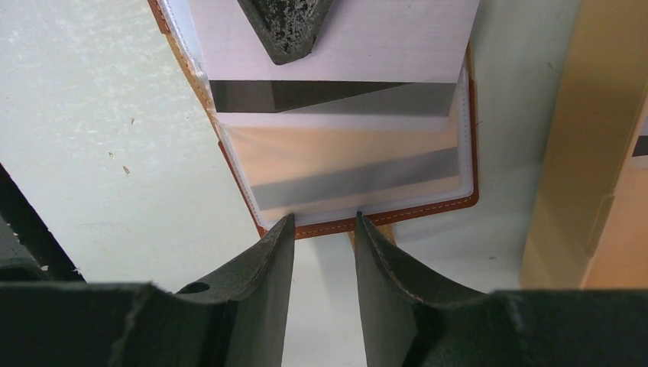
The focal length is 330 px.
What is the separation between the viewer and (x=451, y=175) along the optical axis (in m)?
0.134

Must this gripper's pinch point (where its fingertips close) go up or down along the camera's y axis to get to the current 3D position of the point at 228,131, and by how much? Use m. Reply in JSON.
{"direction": "up", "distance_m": 0.037}

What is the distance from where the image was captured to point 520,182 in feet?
0.489

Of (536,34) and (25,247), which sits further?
(25,247)

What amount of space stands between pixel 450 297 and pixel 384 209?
81 millimetres

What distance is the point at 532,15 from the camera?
0.379 feet

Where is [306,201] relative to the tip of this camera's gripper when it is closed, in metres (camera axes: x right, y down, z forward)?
(-0.007, -0.009, -0.006)

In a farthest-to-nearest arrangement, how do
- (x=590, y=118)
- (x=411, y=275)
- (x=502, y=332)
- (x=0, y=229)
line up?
(x=0, y=229) > (x=590, y=118) > (x=411, y=275) > (x=502, y=332)

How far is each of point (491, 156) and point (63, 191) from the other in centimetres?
19.8

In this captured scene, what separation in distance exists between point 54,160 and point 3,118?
0.077 ft

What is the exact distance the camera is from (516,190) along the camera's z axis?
0.151 meters

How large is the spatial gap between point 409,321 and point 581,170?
0.326 ft

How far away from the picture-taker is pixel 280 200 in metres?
0.143

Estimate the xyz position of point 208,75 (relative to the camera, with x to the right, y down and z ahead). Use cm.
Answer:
(-4.2, -3.8, 11.5)

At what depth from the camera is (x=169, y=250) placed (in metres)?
0.172

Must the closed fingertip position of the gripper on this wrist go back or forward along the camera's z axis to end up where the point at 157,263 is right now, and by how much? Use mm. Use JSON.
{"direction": "forward", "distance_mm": 27}

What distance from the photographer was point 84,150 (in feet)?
0.473

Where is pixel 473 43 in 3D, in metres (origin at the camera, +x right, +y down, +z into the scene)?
(0.054, -0.051, 0.120)

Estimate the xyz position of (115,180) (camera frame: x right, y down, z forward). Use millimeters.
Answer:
(-98, -1, 152)

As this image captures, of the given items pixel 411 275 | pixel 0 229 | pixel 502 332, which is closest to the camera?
pixel 502 332

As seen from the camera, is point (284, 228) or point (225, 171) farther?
point (225, 171)

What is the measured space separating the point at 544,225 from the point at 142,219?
18.6cm

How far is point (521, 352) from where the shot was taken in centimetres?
3.0

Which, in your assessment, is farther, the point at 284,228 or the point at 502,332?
the point at 284,228

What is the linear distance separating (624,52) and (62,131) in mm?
203

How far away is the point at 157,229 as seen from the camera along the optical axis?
16.5 cm

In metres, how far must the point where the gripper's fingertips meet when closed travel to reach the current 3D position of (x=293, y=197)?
0.018
